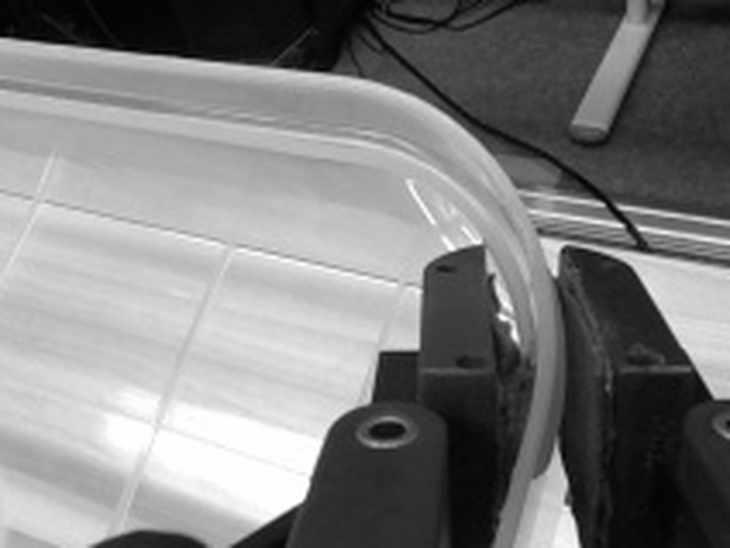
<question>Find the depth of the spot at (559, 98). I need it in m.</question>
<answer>1.42 meters</answer>
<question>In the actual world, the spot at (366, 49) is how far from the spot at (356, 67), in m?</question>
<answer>0.07 meters</answer>
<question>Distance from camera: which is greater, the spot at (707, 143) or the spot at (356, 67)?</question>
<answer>The spot at (356, 67)</answer>
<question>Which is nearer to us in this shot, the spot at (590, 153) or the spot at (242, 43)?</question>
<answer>The spot at (590, 153)</answer>
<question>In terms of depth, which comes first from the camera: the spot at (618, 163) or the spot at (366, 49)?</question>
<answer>The spot at (618, 163)</answer>
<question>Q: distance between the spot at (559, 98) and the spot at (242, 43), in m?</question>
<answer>0.64 meters</answer>
